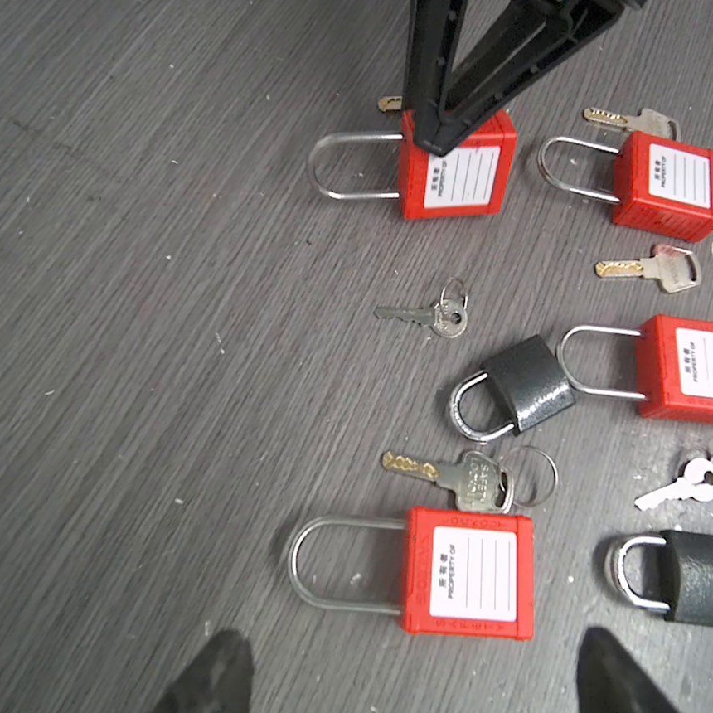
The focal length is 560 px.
The overall length of the red padlock located at (467,553) works out to 9 cm.
The camera's distance to the key located at (694,487) comes out to 24 cm.
The camera is separated from the red padlock located at (467,553) by 20 cm.
